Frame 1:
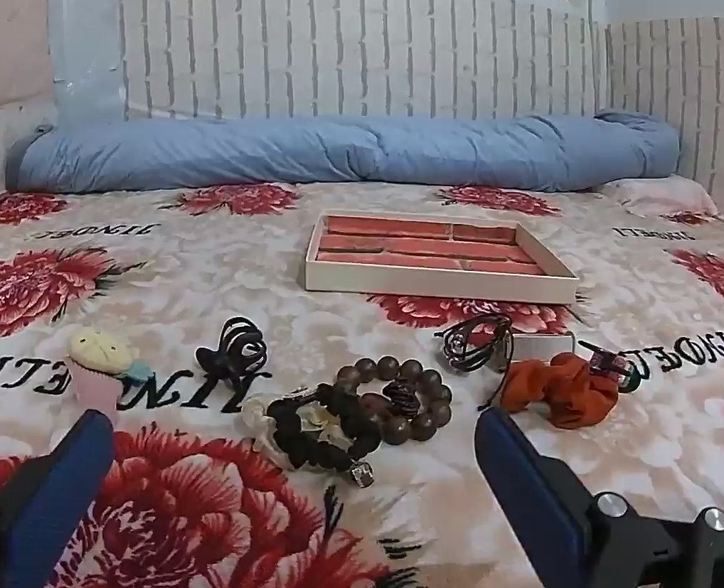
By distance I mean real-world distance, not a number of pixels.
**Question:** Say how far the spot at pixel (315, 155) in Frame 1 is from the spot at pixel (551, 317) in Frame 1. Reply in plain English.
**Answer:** Between the spot at pixel (315, 155) in Frame 1 and the spot at pixel (551, 317) in Frame 1, the distance is 71.9 cm.

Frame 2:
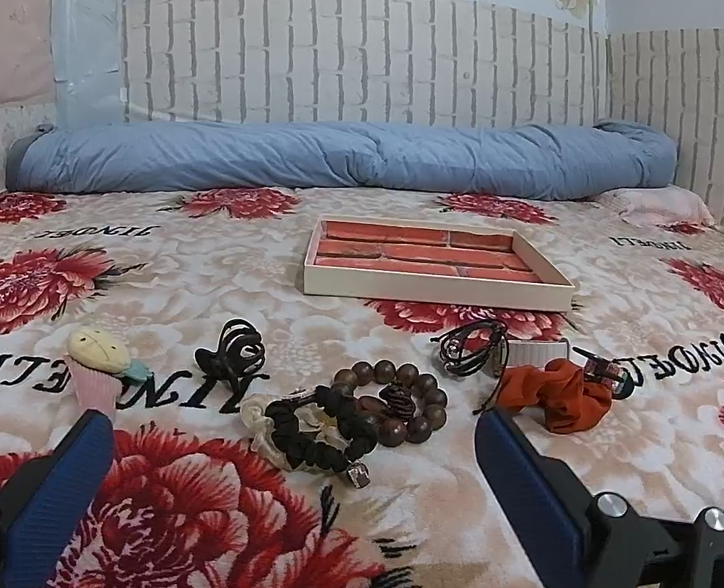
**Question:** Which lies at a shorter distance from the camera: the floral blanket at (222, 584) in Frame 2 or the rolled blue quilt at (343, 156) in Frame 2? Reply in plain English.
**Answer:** In the depth comparison of the floral blanket at (222, 584) in Frame 2 and the rolled blue quilt at (343, 156) in Frame 2, the closer one is the floral blanket.

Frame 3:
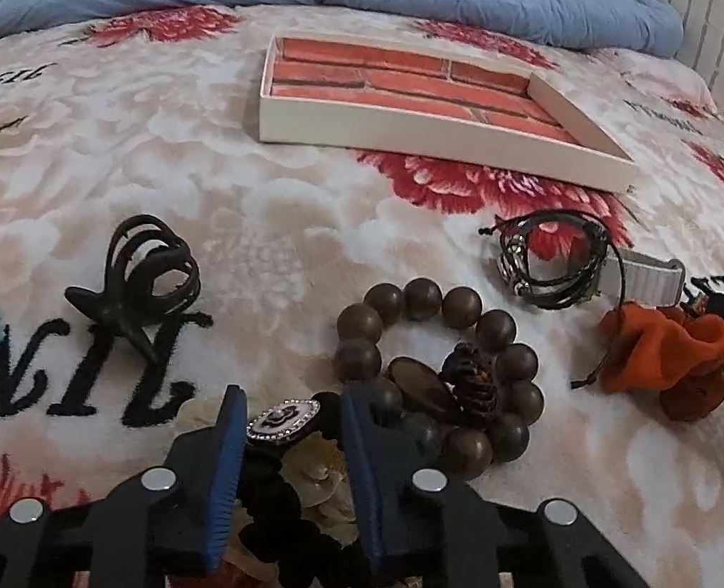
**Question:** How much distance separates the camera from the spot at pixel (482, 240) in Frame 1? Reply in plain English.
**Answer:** In camera coordinates, the spot at pixel (482, 240) in Frame 1 has a depth of 69.8 cm.

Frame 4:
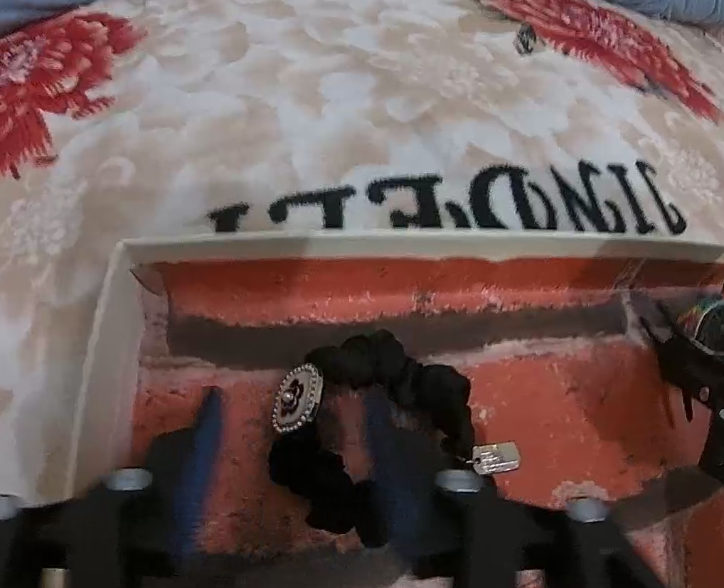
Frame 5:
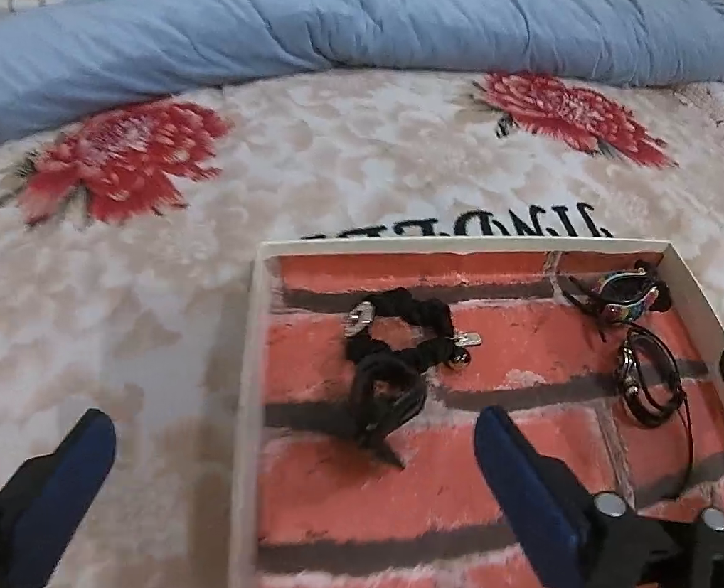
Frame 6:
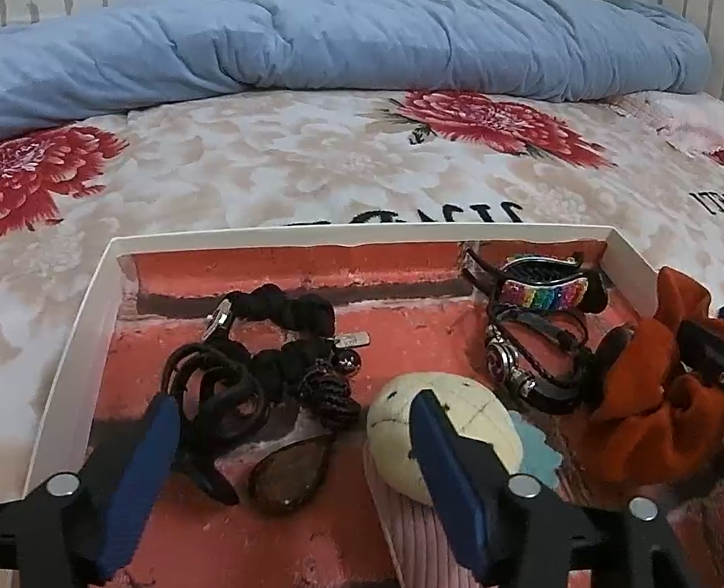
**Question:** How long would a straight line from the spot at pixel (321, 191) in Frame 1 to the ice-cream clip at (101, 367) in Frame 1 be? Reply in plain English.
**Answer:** In the real scene, the spot at pixel (321, 191) in Frame 1 and the ice-cream clip at (101, 367) in Frame 1 are separated by 73.7 cm, point to point.

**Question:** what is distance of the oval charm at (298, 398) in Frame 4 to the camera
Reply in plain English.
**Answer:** The oval charm at (298, 398) in Frame 4 lies at roughly 12.7 cm from the camera.

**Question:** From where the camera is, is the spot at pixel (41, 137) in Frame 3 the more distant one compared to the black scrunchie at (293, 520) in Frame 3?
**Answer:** Yes.

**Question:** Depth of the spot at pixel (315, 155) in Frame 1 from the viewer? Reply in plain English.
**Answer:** Looking through the camera, the spot at pixel (315, 155) in Frame 1 is about 101.2 cm away.

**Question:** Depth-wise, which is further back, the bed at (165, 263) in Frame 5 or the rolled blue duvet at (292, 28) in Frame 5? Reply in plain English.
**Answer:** Of the bed at (165, 263) in Frame 5 and the rolled blue duvet at (292, 28) in Frame 5, the one sitting further away is the rolled blue duvet.

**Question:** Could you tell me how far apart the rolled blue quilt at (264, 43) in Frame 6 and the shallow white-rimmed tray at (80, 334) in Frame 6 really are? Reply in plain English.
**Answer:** Going straight from the rolled blue quilt at (264, 43) in Frame 6 to the shallow white-rimmed tray at (80, 334) in Frame 6 covers 47.2 cm.

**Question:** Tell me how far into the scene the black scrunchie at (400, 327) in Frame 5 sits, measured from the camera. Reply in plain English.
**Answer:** The range from the camera to the black scrunchie at (400, 327) in Frame 5 is 26.9 cm.

